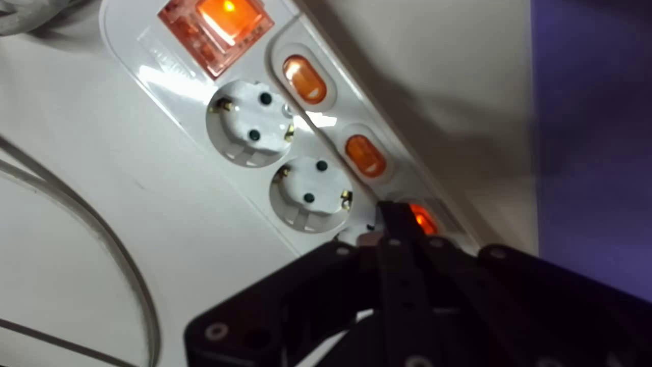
> Distance of the square orange main switch near (229,26) relative to the point at (620,59)? Use a full sentence. Write "unknown" for anything that's not in the picture.
Between the point at (620,59) and the square orange main switch near (229,26), the distance is 17.8 cm.
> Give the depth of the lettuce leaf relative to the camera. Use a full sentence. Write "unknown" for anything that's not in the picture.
unknown
> What depth would a depth sensor at the camera report for the point at (114,250)? Use a full sentence.
From the viewpoint of this photo, the point at (114,250) is 23.8 cm away.
